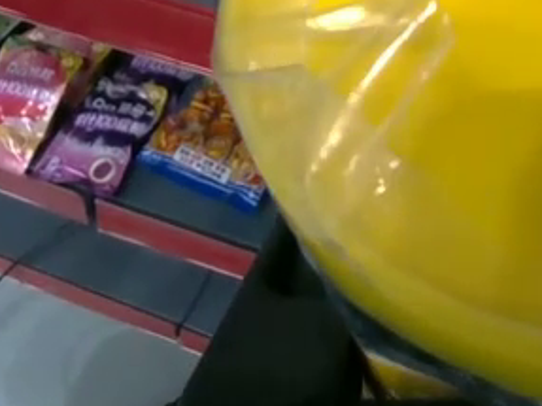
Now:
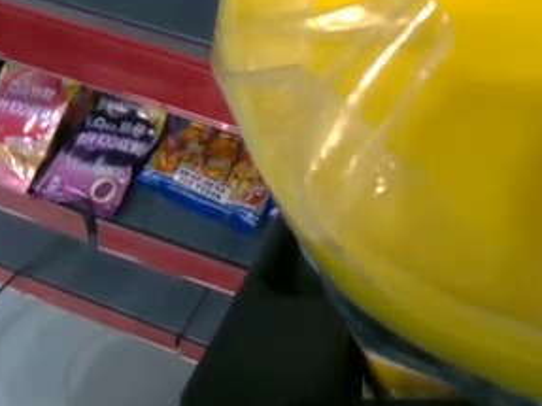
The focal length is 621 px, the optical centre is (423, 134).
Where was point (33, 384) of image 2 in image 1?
[31, 374]
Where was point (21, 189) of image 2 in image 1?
[19, 171]
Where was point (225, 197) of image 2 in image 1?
[226, 176]
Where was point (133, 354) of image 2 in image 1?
[132, 343]
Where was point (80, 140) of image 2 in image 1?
[79, 121]
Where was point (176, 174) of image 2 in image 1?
[176, 154]
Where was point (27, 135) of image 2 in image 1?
[25, 115]
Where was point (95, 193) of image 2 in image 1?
[94, 173]
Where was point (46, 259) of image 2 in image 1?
[45, 248]
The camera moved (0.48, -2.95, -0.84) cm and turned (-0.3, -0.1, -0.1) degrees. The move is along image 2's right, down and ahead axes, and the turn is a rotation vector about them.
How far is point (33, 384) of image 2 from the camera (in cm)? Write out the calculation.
Same point in image 1: (31, 374)
Lens distortion: small
Without the rotation = (31, 374) rotated by (0.3, 0.1, 0.1) degrees = (33, 369)
Disparity in y = 369 - 384 = -15 px
Pixels from centre = 369 - 134 = 235 px
Depth = (focal length * move down - pixels from centre * move ahead) / disparity = (621 * (-2.95) - 235 * (-0.84)) / (-15) = (-1831.95 - (-197.4)) / (-15) = -1634.55 / (-15) = 109.0 cm
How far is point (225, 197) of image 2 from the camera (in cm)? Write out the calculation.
Same point in image 1: (226, 176)
Lens distortion: small
Without the rotation = (226, 176) rotated by (0.3, 0.1, 0.1) degrees = (227, 172)
Disparity in y = 172 - 197 = -25 px
Pixels from centre = 172 - 134 = 38 px
Depth = (focal length * move down - pixels from centre * move ahead) / disparity = (621 * (-2.95) - 38 * (-0.84)) / (-25) = (-1831.95 - (-31.92)) / (-25) = -1800.03 / (-25) = 72.0 cm
